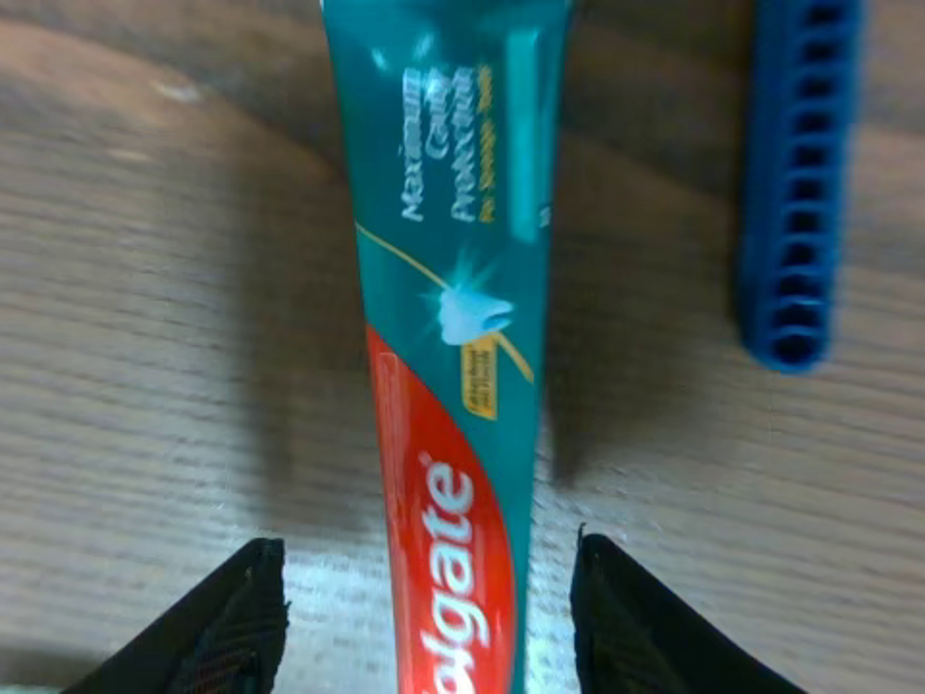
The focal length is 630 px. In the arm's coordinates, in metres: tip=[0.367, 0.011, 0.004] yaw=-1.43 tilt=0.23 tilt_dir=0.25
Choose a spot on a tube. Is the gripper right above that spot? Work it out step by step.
Tube: pixel (446, 64)
Where the gripper would land: (409, 569)
Error right in the image ≈ 0.004 m
Error up in the image ≈ 0.072 m
Image right, in the arm's axes = (cos(yaw), sin(yaw)) = (cos(-1.43), sin(-1.43)) = (0.140, -0.990)
Image up, in the arm's axes = (-sin(yaw), cos(yaw)) = (0.990, 0.140)
Move = error right × image right + error up × image up = 0.004 × (0.140, -0.990) + 0.072 × (0.990, 0.140) = (0.072, 0.006) m
Goal = tip + move = (0.367, 0.011) + (0.072, 0.006) = (0.439, 0.017) m
Distance to move = √(0.072² + 0.006²) = 0.072 m
Lined up (within 0.02 m)? 0.072 ≥ 0.02, so no
